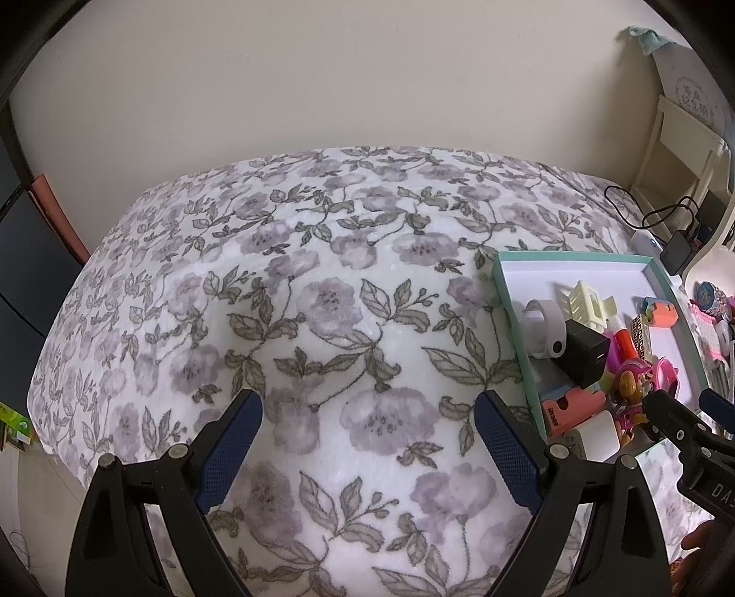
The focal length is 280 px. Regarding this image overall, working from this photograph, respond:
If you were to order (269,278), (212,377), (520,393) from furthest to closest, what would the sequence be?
(269,278), (212,377), (520,393)

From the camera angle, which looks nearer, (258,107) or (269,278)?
(269,278)

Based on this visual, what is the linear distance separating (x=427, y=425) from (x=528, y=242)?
0.857 ft

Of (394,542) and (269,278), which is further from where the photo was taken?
(269,278)

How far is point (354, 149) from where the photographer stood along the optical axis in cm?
48.3

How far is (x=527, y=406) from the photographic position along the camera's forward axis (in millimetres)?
209

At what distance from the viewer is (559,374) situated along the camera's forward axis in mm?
215

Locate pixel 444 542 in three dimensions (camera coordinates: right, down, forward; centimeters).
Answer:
(5.9, 17.2, 15.7)

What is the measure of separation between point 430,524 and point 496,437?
0.139 meters

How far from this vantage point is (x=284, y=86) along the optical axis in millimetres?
409

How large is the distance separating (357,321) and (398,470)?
0.471ft

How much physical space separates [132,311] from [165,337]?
0.111 metres

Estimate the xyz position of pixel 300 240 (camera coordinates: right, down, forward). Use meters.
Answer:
(-0.085, -0.097, 0.348)

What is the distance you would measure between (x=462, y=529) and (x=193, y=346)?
0.319 meters

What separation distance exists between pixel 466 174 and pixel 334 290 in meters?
0.306

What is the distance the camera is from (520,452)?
0.069 m

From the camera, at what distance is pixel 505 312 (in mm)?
260

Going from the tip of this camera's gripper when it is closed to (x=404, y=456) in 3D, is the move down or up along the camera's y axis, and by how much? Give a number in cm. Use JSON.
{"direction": "down", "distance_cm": 7.6}

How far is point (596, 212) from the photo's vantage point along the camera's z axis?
0.339 m

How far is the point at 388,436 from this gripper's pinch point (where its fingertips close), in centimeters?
10.4

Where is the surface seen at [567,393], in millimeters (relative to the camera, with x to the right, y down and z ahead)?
(170, 65, 188)

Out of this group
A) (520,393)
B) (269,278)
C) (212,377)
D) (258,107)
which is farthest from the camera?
(258,107)

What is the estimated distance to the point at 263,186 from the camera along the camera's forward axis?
0.446m

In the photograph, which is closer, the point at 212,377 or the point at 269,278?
the point at 212,377

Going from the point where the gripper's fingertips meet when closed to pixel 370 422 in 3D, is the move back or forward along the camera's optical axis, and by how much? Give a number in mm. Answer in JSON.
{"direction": "forward", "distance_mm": 90}

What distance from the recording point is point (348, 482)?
0.634 ft

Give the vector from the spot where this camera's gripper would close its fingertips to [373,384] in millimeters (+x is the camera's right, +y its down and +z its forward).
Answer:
(6, 24, 108)
